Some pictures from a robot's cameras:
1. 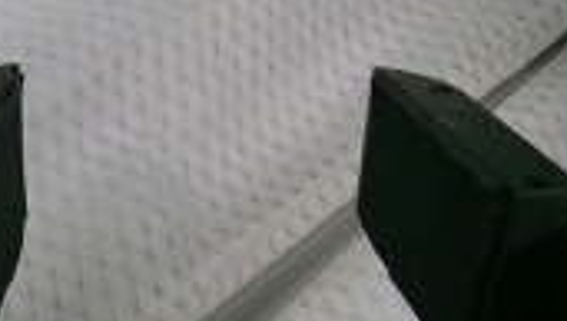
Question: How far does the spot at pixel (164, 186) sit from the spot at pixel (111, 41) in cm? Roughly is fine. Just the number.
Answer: 5

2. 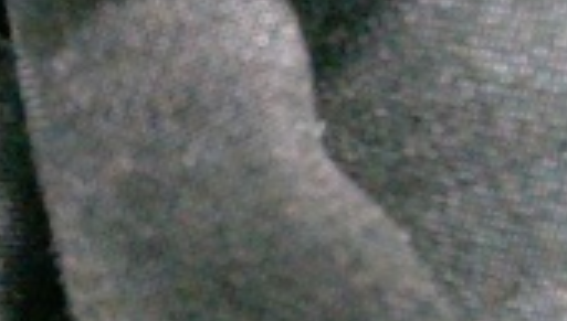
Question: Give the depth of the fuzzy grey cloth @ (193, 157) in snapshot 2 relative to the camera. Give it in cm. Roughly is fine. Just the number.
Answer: 5

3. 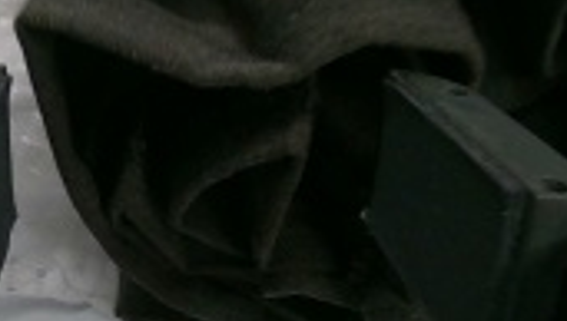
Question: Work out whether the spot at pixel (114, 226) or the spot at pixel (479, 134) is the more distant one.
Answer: spot at pixel (114, 226)

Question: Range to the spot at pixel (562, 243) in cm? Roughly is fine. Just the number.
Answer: 8

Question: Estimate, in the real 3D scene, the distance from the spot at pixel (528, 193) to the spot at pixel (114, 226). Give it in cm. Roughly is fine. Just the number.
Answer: 6

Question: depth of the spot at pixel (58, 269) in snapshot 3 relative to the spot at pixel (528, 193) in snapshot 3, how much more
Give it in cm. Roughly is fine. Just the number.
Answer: 7

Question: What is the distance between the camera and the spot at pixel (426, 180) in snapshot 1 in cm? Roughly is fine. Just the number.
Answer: 9

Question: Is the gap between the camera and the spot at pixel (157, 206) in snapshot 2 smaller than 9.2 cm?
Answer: Yes.

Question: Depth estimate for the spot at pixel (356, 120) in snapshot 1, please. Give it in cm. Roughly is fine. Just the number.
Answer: 22

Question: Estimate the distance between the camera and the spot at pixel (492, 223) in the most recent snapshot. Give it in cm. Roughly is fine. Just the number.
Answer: 8

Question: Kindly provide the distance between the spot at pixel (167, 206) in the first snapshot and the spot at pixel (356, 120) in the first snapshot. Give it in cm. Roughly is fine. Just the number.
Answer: 6

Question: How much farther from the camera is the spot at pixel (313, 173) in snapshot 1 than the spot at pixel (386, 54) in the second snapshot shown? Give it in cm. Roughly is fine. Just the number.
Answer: 15

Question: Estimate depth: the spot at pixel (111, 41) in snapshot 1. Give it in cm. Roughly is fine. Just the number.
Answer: 20

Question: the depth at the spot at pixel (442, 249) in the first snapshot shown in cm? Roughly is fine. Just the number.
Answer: 9

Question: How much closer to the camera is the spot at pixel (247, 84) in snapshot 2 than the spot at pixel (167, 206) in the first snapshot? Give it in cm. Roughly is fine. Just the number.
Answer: 13

